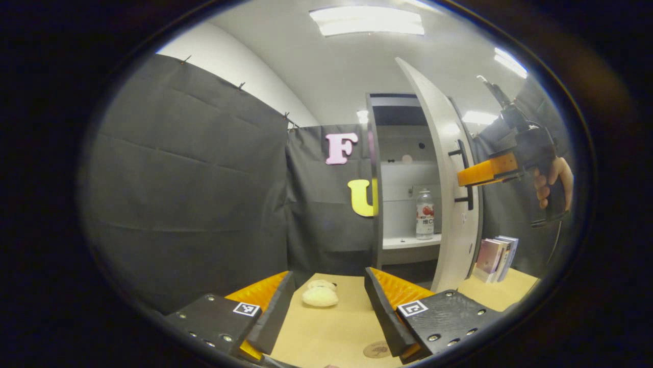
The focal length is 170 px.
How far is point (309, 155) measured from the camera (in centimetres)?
154.0

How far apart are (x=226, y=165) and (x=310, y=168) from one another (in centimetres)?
75.1

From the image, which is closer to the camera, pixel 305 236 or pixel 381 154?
pixel 381 154

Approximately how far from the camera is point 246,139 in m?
1.096

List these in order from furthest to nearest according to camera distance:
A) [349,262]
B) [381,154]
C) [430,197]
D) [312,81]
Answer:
[312,81] → [349,262] → [381,154] → [430,197]

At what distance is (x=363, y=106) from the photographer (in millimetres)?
3311

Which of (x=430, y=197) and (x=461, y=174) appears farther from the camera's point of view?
(x=430, y=197)

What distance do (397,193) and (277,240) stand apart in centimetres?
95.1

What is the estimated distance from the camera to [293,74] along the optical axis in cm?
232.7

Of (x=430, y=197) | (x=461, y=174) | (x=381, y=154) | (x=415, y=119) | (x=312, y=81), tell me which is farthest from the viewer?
(x=312, y=81)

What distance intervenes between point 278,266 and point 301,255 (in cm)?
21.4

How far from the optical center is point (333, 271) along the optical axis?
1101mm

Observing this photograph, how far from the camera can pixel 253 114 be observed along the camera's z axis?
1.188 m

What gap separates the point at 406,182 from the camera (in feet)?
2.493

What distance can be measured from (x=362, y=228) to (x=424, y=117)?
0.931m

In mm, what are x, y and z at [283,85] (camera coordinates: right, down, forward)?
(-800, -2214, 2498)

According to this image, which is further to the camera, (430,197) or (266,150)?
(266,150)

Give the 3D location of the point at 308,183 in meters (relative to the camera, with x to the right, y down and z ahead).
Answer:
(-0.148, -0.034, 1.401)

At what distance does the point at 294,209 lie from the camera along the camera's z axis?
1.324 meters

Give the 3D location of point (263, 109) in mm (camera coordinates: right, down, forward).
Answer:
(-590, -836, 1311)

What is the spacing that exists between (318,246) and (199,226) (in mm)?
863

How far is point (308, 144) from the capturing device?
159.7 cm

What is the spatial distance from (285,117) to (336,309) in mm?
1947
